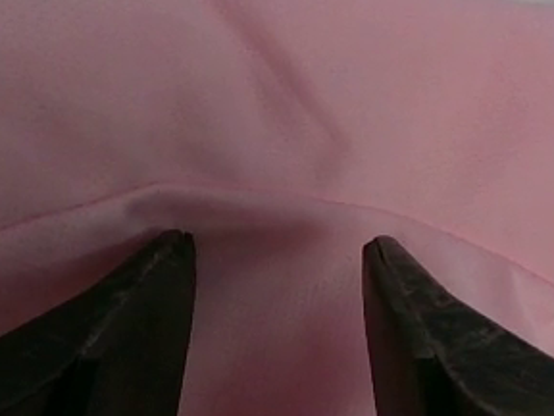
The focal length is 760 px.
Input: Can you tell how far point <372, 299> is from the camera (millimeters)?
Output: 126mm.
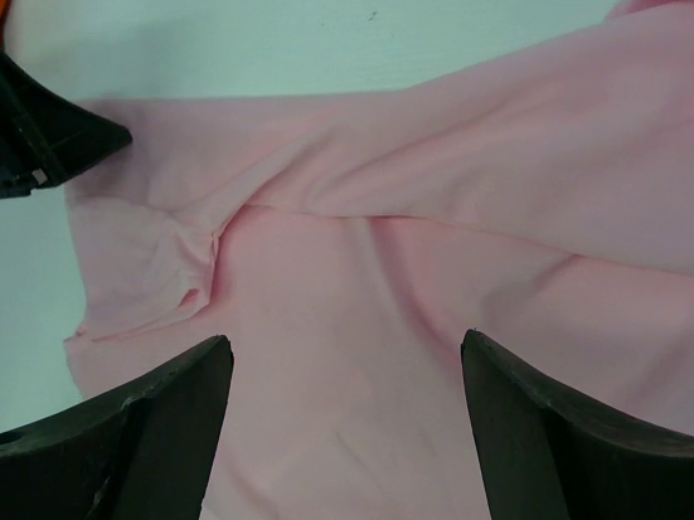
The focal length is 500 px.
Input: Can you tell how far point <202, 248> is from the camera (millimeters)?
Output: 378mm.
